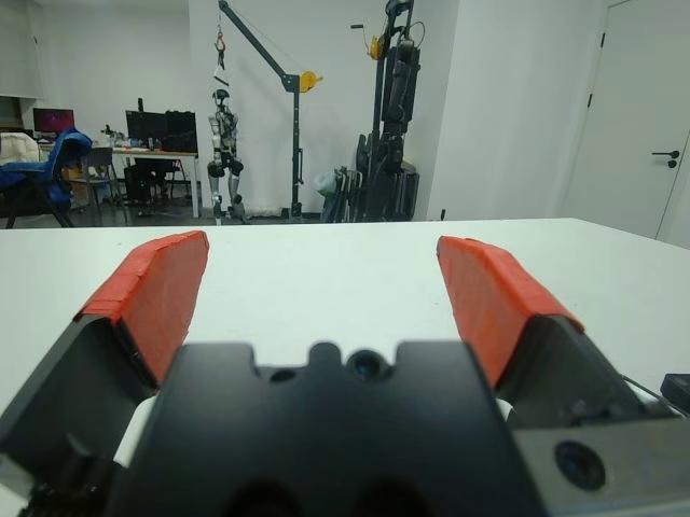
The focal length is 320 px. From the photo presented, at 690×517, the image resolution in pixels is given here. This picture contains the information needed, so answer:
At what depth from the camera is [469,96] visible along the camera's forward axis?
1826 mm

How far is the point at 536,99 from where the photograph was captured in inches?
73.27

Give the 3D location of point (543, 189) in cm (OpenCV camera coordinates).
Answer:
(139.7, -52.3, 205.9)

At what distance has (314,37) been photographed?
2.09 metres

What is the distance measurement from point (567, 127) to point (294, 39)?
5.824 ft

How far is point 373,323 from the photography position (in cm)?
31.1

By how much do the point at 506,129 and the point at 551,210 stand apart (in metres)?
0.64

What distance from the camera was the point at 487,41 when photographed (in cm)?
173.4

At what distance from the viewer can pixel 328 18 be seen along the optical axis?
2.08 metres

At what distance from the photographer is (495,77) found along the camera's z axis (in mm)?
1800

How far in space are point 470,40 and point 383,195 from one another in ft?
4.21

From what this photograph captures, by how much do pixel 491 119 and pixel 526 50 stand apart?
0.38 meters

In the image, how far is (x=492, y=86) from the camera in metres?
1.82

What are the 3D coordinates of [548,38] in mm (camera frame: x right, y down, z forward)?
(1230, -1281, 1744)

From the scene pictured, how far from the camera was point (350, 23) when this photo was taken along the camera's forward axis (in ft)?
6.89

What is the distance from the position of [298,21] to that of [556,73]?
5.193 ft

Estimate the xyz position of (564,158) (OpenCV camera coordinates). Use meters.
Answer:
(1.487, -0.696, 1.997)
